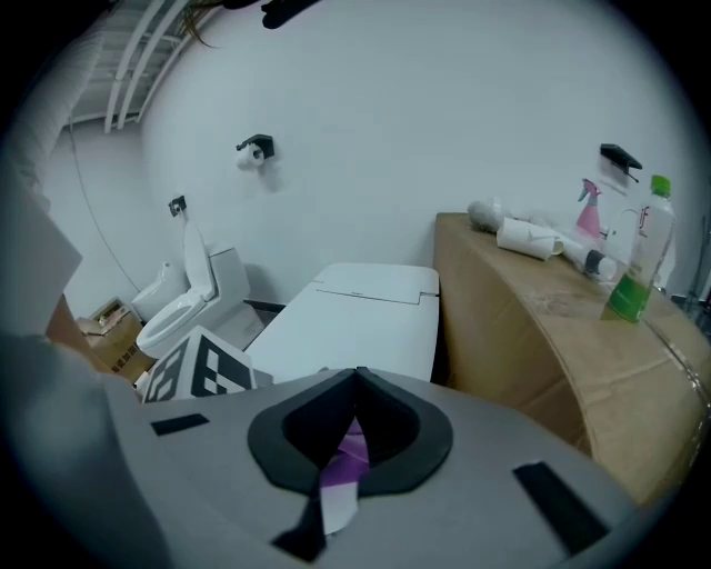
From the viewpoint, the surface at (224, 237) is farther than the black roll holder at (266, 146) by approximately 41.7 centimeters.
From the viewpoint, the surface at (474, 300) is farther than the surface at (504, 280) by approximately 6.4 centimeters.
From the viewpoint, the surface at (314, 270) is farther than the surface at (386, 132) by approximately 43.5 centimeters.
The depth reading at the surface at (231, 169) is 72.8 centimeters.
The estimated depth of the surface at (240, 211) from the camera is 86.4 centimeters.
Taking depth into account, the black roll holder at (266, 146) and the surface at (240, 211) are 43.8 centimeters apart.
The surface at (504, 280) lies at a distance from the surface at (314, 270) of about 87.6 centimeters.
